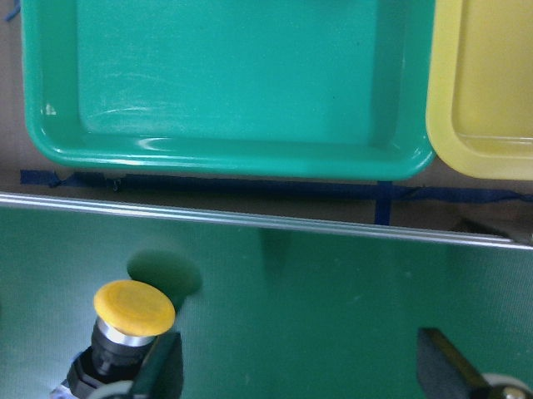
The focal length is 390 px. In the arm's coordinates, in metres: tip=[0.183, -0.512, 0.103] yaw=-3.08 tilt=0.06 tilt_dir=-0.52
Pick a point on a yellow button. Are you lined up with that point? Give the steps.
Yellow button: at (130, 305)
Where the gripper would land: (295, 306)
Error right in the image ≈ -0.082 m
Error up in the image ≈ 0.004 m
Image right, in the arm's axes = (cos(yaw), sin(yaw)) = (cos(-3.08), sin(-3.08)) = (-0.998, -0.062)
Image up, in the arm's axes = (-sin(yaw), cos(yaw)) = (0.062, -0.998)
Move = error right · image right + error up · image up = -0.082 · (-0.998, -0.062) + 0.004 · (0.062, -0.998) = (0.082, 0.001) m
New position = tip + move = (0.183, -0.512) + (0.082, 0.001) = (0.265, -0.511) m
Length of the move = √(0.082² + 0.001²) = 0.082 m
Lined up (within 0.02 m)? 0.082 ≥ 0.02, so no
